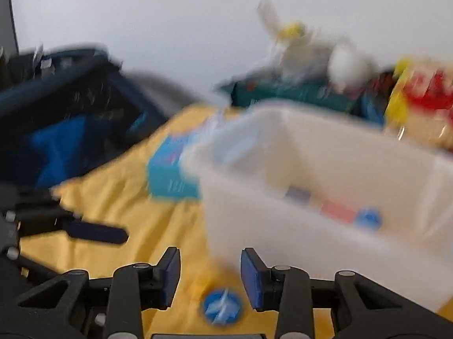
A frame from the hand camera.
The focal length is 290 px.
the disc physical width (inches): 1.5
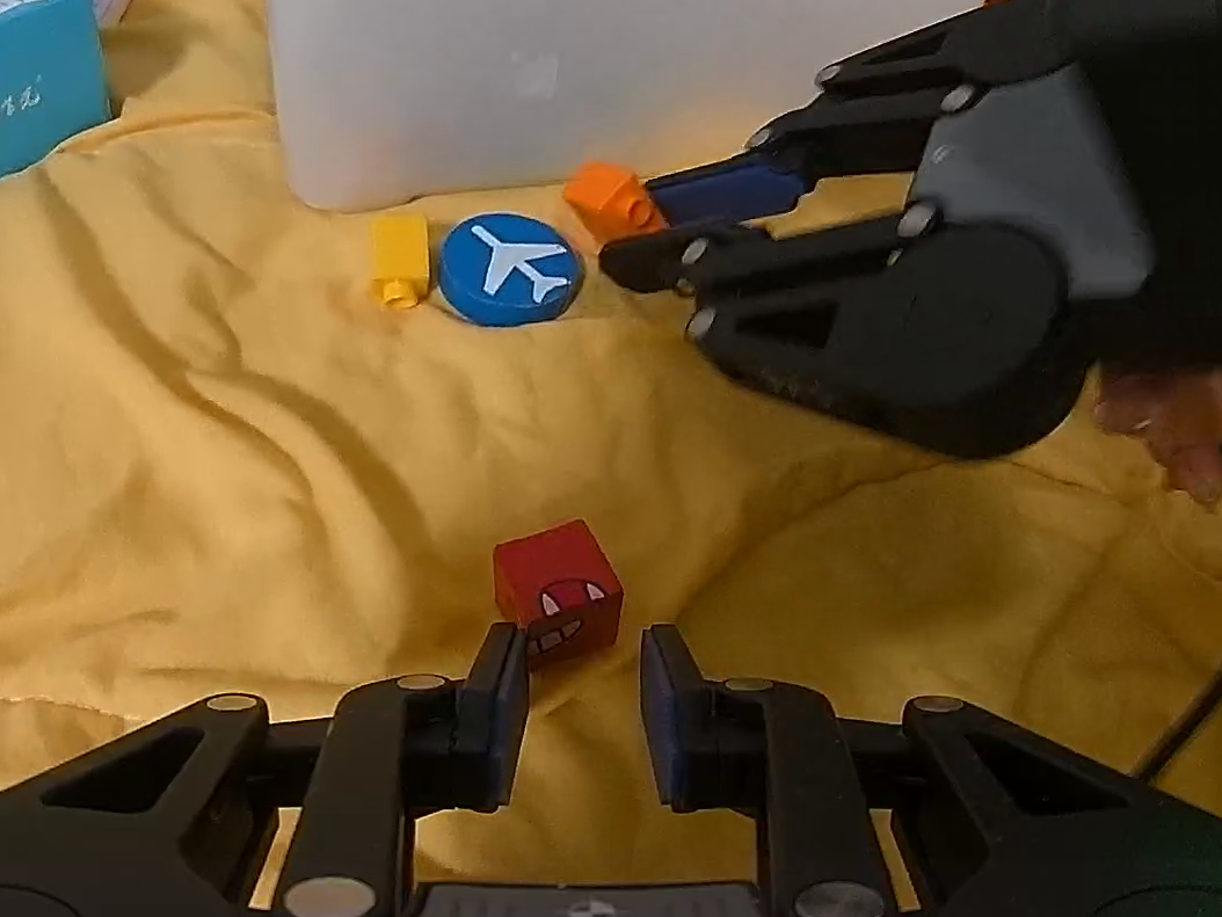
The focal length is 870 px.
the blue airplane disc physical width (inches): 1.6
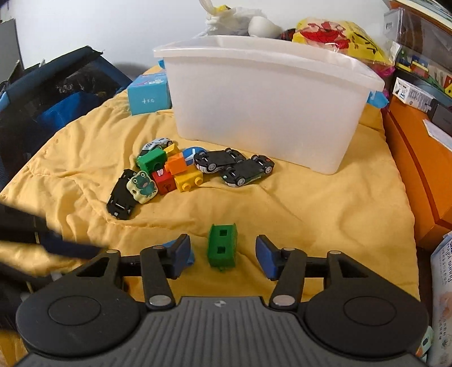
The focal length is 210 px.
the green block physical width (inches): 0.9
